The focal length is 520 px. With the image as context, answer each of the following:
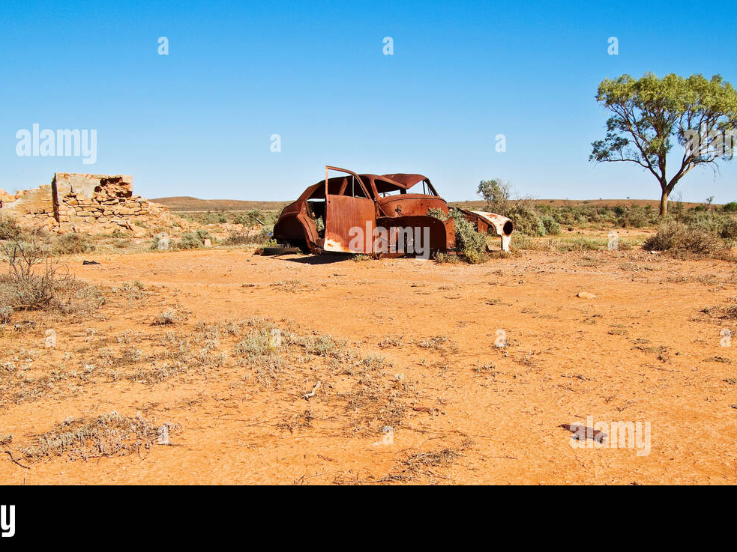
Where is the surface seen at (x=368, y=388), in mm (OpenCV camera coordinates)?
(3, 875, 4042)

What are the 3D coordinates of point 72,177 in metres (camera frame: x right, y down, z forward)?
(-11.49, -3.82, 20.68)

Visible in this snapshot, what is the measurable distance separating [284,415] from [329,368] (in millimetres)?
985

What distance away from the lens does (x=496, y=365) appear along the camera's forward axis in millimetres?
4610

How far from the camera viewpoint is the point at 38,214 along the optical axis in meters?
20.7

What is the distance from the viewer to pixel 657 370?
432cm

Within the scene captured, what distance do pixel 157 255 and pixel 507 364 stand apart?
451 inches

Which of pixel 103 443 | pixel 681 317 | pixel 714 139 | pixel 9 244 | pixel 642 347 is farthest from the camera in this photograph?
pixel 714 139

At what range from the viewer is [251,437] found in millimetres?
3239

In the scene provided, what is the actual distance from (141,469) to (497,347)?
343cm

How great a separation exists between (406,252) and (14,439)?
31.6 feet

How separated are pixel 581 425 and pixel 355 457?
4.99ft

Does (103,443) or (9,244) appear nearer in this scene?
(103,443)

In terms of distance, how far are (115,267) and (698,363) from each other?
11.2 m

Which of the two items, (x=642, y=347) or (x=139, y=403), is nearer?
(x=139, y=403)

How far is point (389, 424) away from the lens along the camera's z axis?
134 inches

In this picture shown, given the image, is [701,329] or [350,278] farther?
[350,278]

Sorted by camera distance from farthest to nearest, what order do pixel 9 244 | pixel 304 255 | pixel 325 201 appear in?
1. pixel 304 255
2. pixel 325 201
3. pixel 9 244

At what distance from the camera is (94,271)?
35.5ft

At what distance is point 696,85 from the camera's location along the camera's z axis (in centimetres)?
2322

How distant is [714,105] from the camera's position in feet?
75.5

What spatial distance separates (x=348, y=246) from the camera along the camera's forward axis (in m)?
11.4

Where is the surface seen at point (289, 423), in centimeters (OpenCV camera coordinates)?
(-51, 97, 342)
